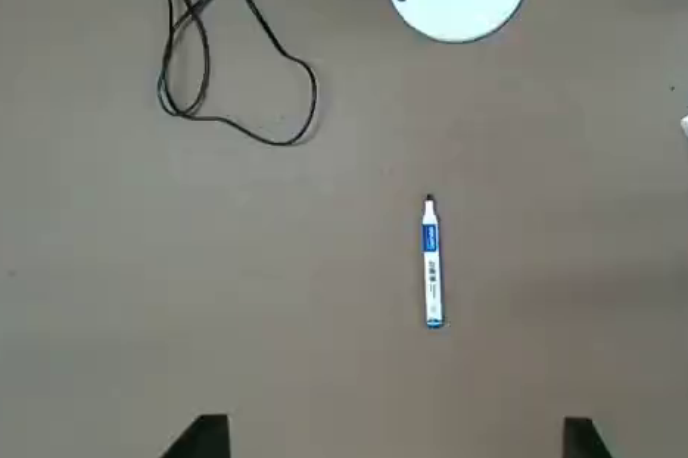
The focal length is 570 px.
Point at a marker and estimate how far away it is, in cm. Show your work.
Location: (429, 224)
Edges: (428, 196), (435, 327)
Apparent size = sqrt((435 - 428)**2 + (327 - 196)**2) = 131 px
True size ~ 13.4 cm
Depth = focal length * true size / apparent size = 570 * 13.4 / 131 = 58.3 cm
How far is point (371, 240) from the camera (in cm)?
59.1
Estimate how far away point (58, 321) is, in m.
0.620
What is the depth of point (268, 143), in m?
0.587
